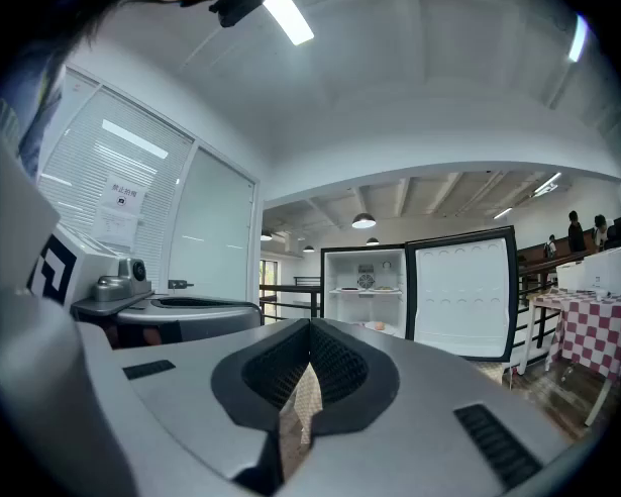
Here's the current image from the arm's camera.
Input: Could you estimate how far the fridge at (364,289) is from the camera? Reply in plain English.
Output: Depth: 0.73 meters.
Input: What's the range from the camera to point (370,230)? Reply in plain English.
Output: Roughly 5.02 meters.
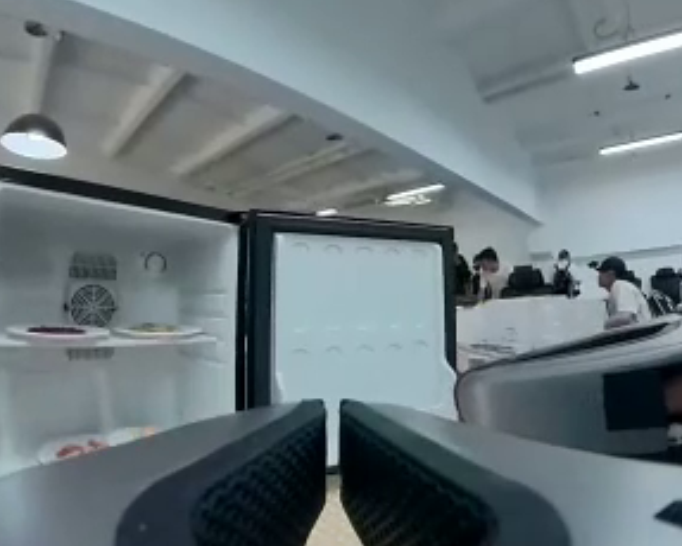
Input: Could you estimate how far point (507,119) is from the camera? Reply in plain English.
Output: Depth: 4.31 meters.
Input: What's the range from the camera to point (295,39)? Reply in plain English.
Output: Roughly 1.82 meters.
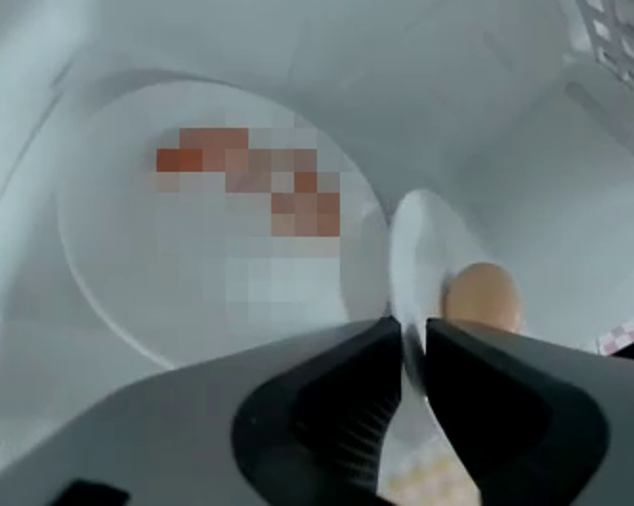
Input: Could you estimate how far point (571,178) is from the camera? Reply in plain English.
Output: Depth: 0.16 meters.
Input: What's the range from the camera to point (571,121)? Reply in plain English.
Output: Roughly 0.15 meters.
